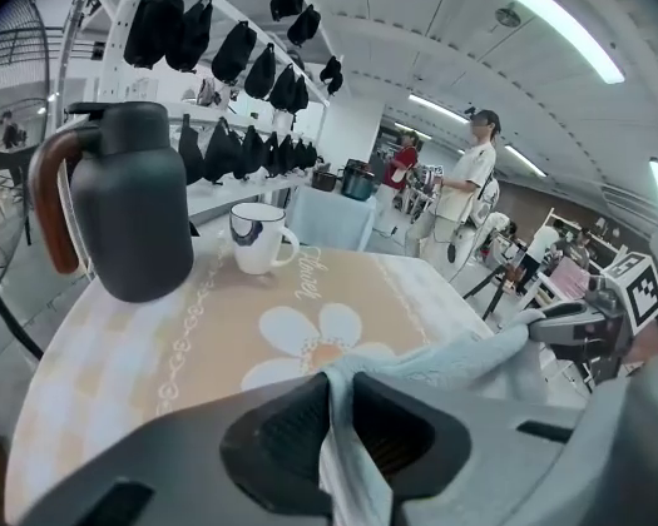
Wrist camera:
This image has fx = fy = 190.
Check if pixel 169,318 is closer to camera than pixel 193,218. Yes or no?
Yes.
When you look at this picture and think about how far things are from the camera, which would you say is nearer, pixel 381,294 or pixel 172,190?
Pixel 172,190.
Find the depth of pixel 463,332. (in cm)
27.8cm.
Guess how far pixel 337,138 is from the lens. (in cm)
475.1cm.
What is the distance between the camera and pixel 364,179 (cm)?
144.8cm.
